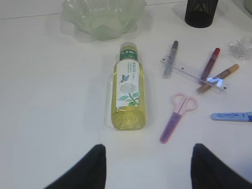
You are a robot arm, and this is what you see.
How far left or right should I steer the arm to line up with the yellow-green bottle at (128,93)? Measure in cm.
Maybe 3.2 cm to the left.
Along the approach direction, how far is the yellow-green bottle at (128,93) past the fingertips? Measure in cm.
Roughly 26.4 cm ahead of the tips.
